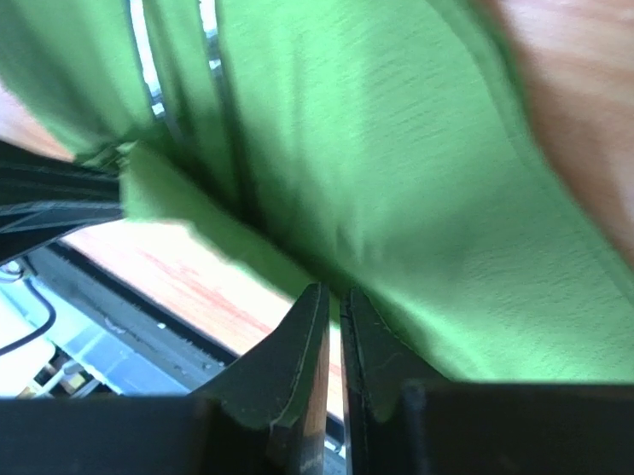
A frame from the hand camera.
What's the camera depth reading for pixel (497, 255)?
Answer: 4.7 inches.
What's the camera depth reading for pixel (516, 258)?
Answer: 4.6 inches.
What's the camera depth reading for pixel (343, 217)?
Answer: 5.7 inches.
